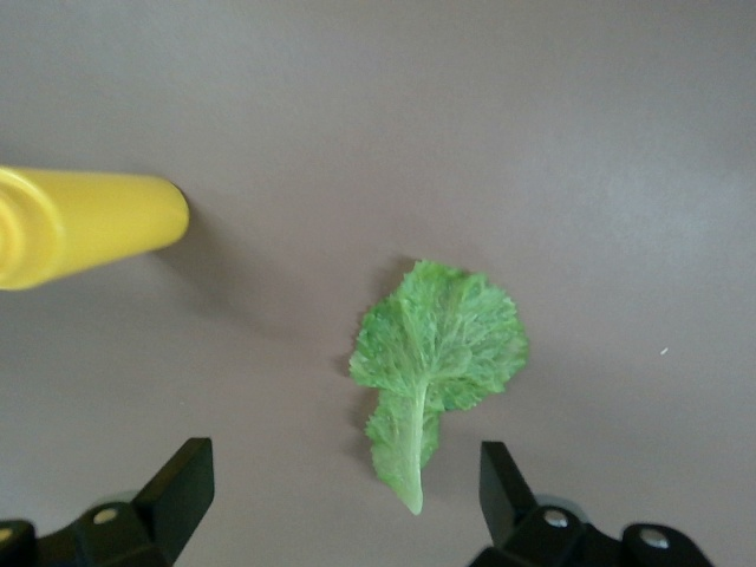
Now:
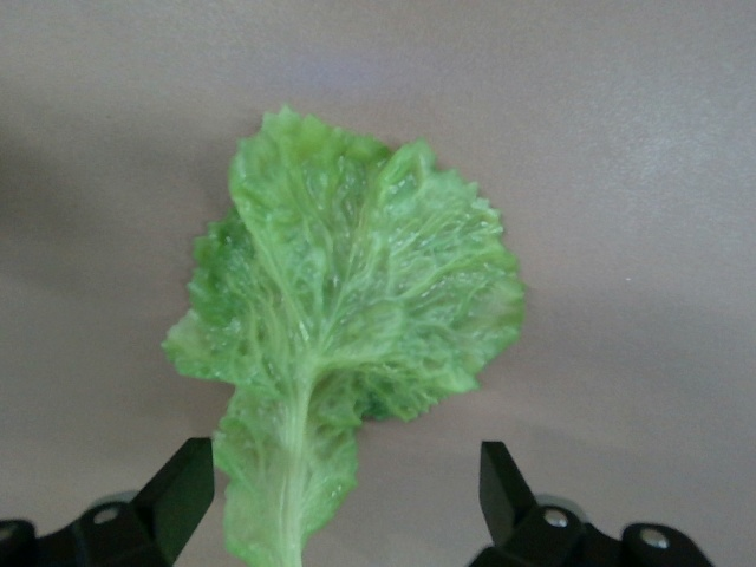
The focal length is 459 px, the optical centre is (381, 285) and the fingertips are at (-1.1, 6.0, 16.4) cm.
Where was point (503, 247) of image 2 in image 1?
[517, 320]
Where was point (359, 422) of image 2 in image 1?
[444, 409]
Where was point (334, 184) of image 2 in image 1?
[436, 289]
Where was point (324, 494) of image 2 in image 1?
[424, 450]
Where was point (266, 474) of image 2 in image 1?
[400, 436]
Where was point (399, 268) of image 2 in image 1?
[468, 330]
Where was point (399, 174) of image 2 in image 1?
[471, 287]
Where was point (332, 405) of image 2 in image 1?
[432, 400]
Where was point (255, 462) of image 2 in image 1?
[393, 431]
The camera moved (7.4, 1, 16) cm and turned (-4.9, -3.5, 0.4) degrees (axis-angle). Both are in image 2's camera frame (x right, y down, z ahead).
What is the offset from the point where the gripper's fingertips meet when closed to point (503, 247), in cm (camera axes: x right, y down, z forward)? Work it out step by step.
Same point in image 1: (517, 320)
Lens distortion: small
Without the rotation = (517, 320) rotated by (4.9, 3.5, -0.4) degrees = (548, 280)
Shift in x = 548 - 503 = 45 px
Pixels from centre = 548 - 381 = 167 px
Depth = (focal length * move right - pixels from centre * move ahead) / shift = (459 * 7.4 - 167 * 16) / 45 = (3396.6 - 2672) / 45 = 724.6 / 45 = 16.1 cm
Right of the camera = (x - centre x) * depth / focal length = (503 - 381) * 16.1 / 459 = 4.3 cm
Down from the camera = (y - centre y) * depth / focal length = (247 - 285) * 16.1 / 459 = -1.3 cm
Offset = (right, down, depth) - fingertips = (4.3, -1.3, 16.1) - (-1.1, 6.0, 16.4) = (5.4, -7.3, -0.3) cm
Between the fingers? no
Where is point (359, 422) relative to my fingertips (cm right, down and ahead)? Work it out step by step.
Same point in image 1: (444, 409)
Lens distortion: small
Without the rotation = (444, 409) rotated by (4.9, 3.5, -0.4) degrees = (472, 368)
Shift in x = 472 - 359 = 113 px
Pixels from centre = 472 - 381 = 91 px
Depth = (focal length * move right - pixels from centre * move ahead) / shift = (459 * 7.4 - 91 * 16) / 113 = (3396.6 - 1456) / 113 = 1940.6 / 113 = 17.2 cm
Right of the camera = (x - centre x) * depth / focal length = (359 - 381) * 17.2 / 459 = -0.8 cm
Down from the camera = (y - centre y) * depth / focal length = (422 - 285) * 17.2 / 459 = 5.1 cm
Offset = (right, down, depth) - fingertips = (-0.8, 5.1, 17.2) - (-1.1, 6.0, 16.4) = (0.3, -0.9, 0.8) cm
Between the fingers? maybe
